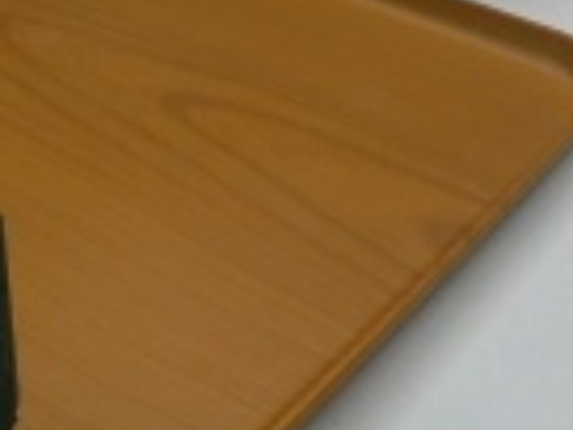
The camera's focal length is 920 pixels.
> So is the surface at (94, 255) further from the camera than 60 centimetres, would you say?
no
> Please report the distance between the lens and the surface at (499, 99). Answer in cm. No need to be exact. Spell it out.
thirty-two centimetres
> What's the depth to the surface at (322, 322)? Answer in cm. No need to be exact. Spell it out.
twenty-two centimetres
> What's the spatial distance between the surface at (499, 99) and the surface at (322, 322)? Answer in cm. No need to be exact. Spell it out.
thirteen centimetres
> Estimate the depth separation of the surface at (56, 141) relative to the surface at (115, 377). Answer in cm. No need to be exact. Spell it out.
seven centimetres
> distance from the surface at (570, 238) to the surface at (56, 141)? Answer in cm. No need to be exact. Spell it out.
fifteen centimetres
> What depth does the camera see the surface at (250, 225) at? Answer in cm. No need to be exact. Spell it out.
twenty-five centimetres
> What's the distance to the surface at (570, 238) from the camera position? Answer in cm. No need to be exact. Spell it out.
twenty-six centimetres
